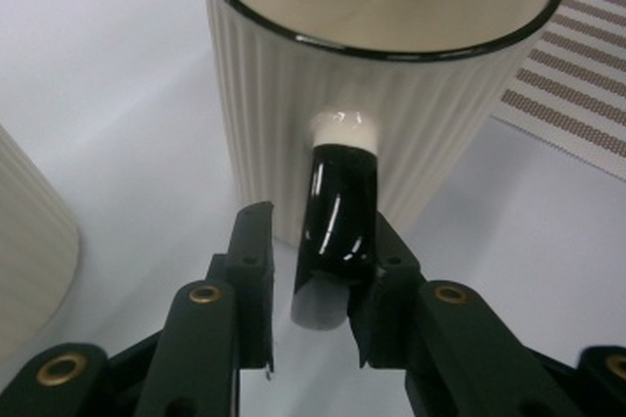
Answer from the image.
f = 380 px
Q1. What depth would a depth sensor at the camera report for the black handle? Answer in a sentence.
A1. It's about 63 mm away.

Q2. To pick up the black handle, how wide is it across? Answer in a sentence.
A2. It's about 12 mm across.

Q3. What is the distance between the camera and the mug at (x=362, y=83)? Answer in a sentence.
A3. It's 77 mm away.

